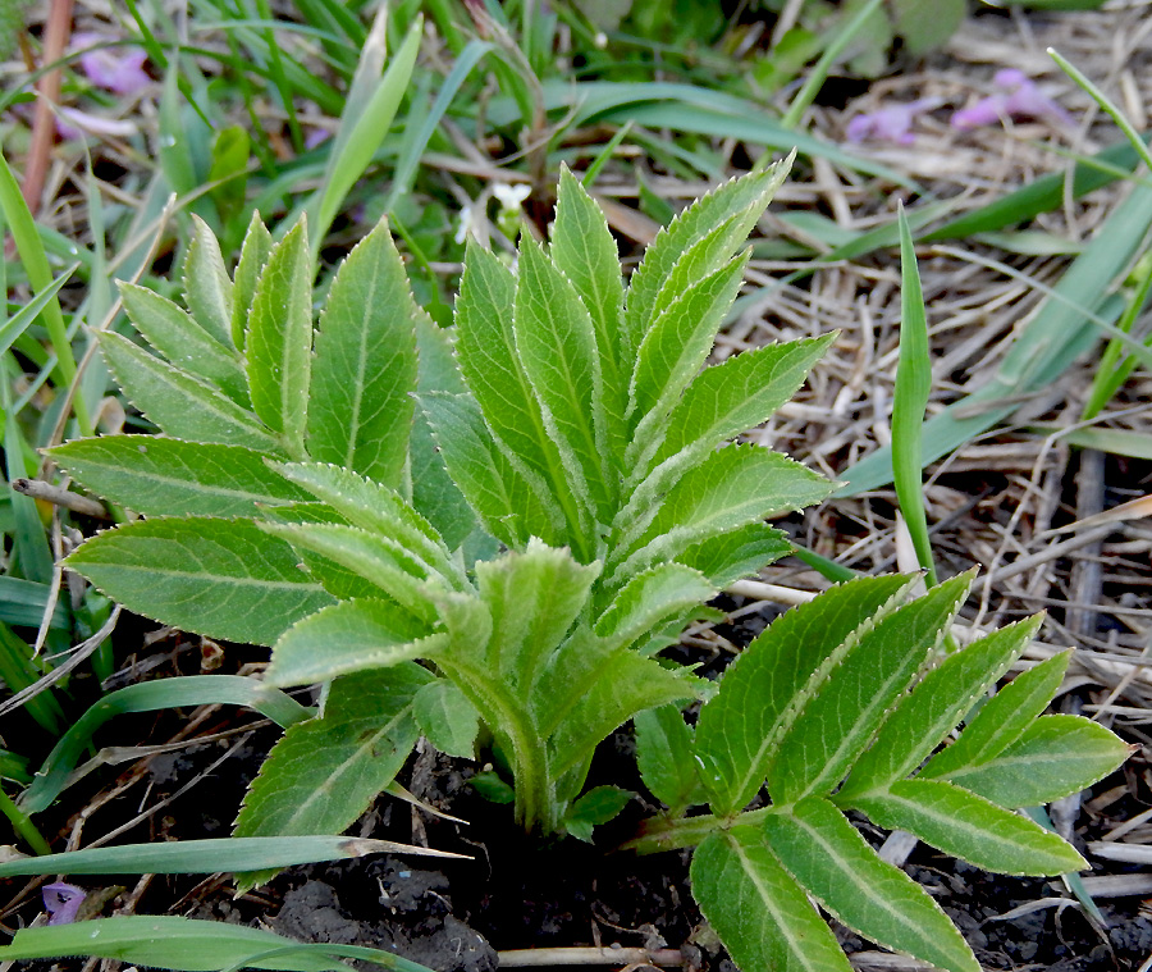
Can you estimate how far the rosette of leaves seen at <521, 459> is from the long grass leaf seen at <910, 401>? Use cm. Number only.
9.9
Compute the depth of the rosette of leaves seen at <521, 459> in camera coordinates. Use cm. Number only.
33.4
The surface at <108, 821> or the green leaf seen at <595, 292>, which one's closer?
green leaf seen at <595, 292>
Tell me the distance from the camera to the surface at <860, 436>. Use cm. Number only.
50.2
What is the true 3D distance from the green stem seen at <688, 830> to the green leaf seen at <595, 292>? Use cm. Number only.
11.8
What's the distance to the green stem seen at <688, 830> from the camera position? Use cm. Number only.
35.2
Say the depth of the long grass leaf seen at <910, 401>. Use cm. Number only.
37.4
